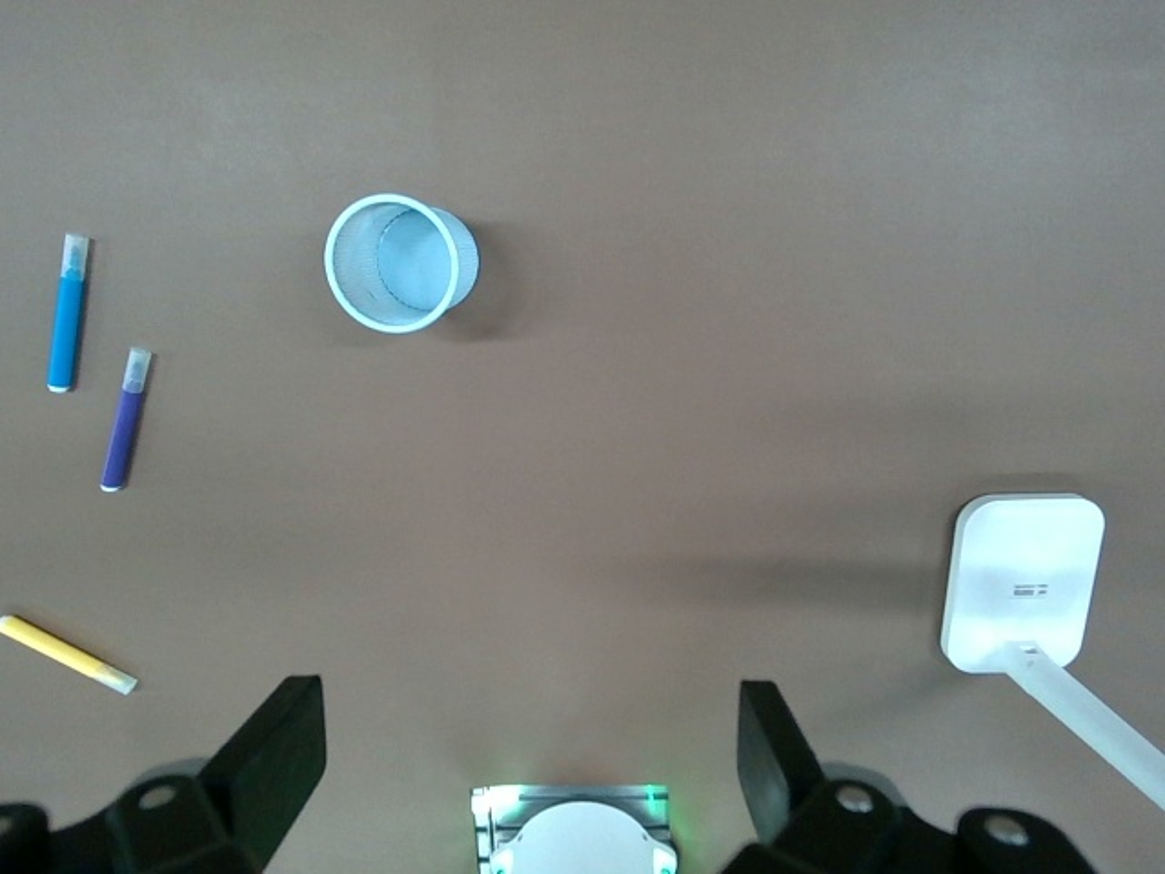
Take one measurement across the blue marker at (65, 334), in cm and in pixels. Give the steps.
Real span ≈ 13.2 cm
Edge pixels: (59, 392), (78, 235)
Span in pixels = √((78 − 59)² + (392 − 235)²) = 158 px
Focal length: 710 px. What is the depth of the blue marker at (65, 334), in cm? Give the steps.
Depth = focal length × real span ÷ span in pixels = 710 × 13.2 ÷ 158 = 59.3 cm
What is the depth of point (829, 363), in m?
0.581
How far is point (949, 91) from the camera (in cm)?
52.2
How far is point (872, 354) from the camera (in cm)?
57.8
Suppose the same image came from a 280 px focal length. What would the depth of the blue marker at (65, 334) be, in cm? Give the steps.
Depth = focal length × real span ÷ span in pixels = 280 × 13.2 ÷ 158 = 23.4 cm
